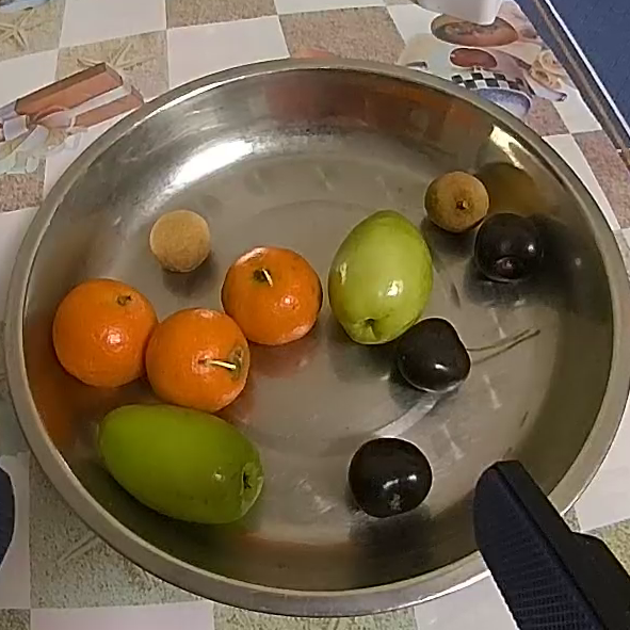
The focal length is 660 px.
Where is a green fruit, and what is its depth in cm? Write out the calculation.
Location: (179, 462)
Opposite edges: (99, 445), (262, 482)
Size in the image = sqrt((262 - 99)**2 + (482 - 445)**2) = 167 px
Real size ~ 5.5 cm
Depth = focal length * real size / size in the image = 660 * 5.5 / 167 = 21.7 cm
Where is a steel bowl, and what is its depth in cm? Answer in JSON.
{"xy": [286, 154], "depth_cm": 30.0}
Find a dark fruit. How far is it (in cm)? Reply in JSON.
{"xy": [387, 471], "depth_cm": 20.2}
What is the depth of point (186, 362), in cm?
22.0
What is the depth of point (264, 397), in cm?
24.2
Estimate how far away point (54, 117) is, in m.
0.33
